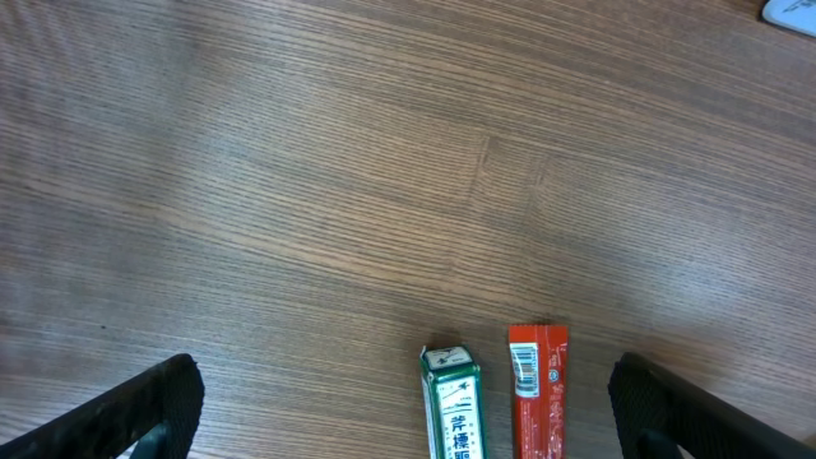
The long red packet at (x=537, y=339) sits 247 mm from the camera.
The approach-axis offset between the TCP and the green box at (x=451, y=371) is 96 mm.
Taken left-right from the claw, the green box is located 24 mm right.
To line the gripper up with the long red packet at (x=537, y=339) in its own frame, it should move 77 mm right and 95 mm down.
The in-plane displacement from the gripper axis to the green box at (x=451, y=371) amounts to 24 mm right and 94 mm down.
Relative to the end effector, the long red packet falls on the right.
